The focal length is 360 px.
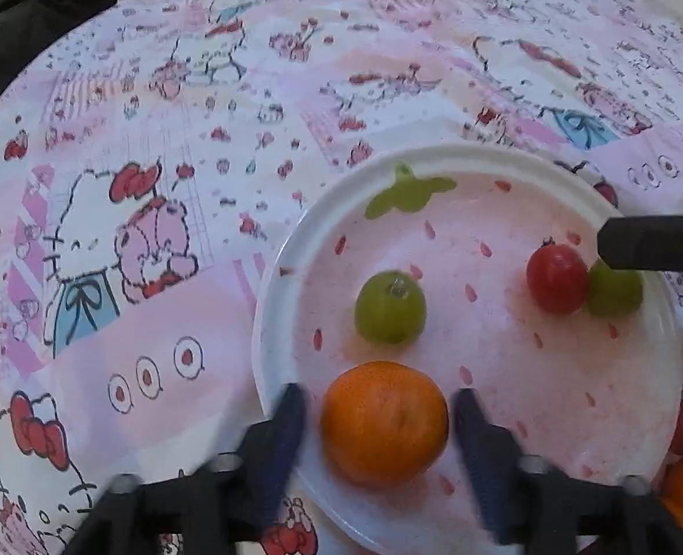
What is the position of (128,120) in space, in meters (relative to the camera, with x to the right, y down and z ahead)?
(-0.167, -0.123, 0.222)

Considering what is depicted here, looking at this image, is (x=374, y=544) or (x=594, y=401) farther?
(x=594, y=401)

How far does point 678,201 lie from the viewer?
0.506ft

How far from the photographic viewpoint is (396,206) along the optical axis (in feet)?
0.568

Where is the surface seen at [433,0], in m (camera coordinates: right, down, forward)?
(0.082, -0.282, 0.273)

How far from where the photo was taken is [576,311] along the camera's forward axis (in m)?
0.151

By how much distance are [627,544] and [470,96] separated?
0.233 meters

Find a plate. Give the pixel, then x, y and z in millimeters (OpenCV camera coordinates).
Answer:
(283,304), at (-24, 11, 143)

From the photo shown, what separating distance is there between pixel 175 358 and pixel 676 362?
9.20 inches

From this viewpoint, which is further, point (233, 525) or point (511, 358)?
point (511, 358)

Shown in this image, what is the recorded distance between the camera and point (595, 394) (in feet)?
0.434

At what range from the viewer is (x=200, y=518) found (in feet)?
0.175

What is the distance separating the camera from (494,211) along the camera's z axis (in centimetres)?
17.6

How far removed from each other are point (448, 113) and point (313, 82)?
99 millimetres

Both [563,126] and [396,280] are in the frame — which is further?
[563,126]

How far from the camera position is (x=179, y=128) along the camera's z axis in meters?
0.211

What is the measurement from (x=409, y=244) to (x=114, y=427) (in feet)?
0.553

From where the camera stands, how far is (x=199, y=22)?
0.309 m

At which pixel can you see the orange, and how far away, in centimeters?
(384,423), 9.2 centimeters
